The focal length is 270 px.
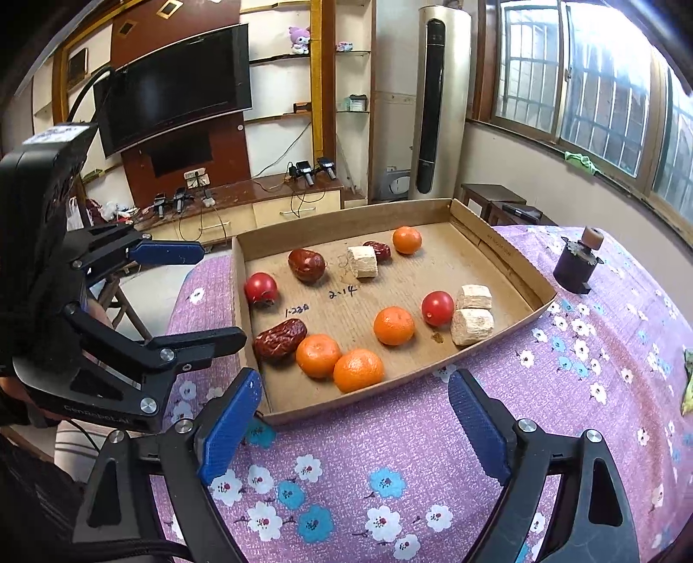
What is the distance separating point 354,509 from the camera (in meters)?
0.13

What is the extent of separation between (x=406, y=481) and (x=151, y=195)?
7.649 ft

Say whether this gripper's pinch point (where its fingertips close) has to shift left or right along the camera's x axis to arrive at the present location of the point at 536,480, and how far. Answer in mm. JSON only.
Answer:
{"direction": "right", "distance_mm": 47}

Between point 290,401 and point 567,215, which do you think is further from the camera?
point 567,215

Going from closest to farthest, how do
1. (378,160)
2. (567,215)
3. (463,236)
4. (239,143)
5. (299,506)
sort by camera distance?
(299,506) → (463,236) → (567,215) → (239,143) → (378,160)

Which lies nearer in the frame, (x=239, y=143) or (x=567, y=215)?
(x=567, y=215)

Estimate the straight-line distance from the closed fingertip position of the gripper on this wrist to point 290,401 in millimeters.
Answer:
83

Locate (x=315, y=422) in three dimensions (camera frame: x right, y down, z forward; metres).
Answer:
(-0.027, 0.088, 0.175)

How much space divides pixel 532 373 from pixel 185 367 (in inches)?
10.42

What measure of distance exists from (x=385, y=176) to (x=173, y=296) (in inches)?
71.52

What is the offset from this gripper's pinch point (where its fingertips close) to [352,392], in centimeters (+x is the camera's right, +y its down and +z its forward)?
(-0.2, 2.1, 2.8)

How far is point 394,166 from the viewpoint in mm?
2008

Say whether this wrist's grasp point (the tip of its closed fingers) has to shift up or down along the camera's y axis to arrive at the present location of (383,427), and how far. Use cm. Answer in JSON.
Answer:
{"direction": "down", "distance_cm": 5.5}

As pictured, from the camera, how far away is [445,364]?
188mm

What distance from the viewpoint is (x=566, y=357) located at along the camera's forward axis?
20.6 cm

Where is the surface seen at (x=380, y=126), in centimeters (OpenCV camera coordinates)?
(20.3, -133.4, 175.1)

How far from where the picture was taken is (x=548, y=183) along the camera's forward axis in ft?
3.62

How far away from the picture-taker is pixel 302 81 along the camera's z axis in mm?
1389

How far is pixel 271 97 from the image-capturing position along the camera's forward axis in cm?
141.4

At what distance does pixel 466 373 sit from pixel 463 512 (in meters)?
0.11

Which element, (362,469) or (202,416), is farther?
(362,469)

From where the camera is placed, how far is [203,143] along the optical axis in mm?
1455

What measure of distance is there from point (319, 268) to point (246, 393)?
0.560ft

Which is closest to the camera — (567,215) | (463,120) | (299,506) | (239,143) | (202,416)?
(202,416)

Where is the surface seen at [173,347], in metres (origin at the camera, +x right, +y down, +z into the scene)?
(-0.085, 0.023, 0.104)

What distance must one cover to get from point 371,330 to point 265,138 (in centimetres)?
196.2

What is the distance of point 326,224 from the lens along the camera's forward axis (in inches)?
12.02
